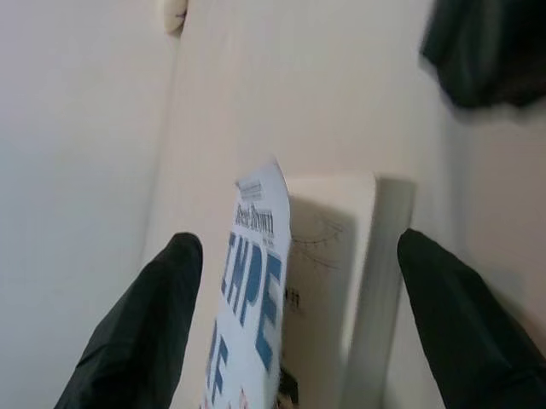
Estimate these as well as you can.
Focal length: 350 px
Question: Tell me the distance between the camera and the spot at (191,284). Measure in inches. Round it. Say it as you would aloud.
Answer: Four inches

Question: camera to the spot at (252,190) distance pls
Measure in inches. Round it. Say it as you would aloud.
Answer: Six inches

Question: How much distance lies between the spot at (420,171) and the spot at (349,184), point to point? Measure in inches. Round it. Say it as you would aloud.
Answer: One inch

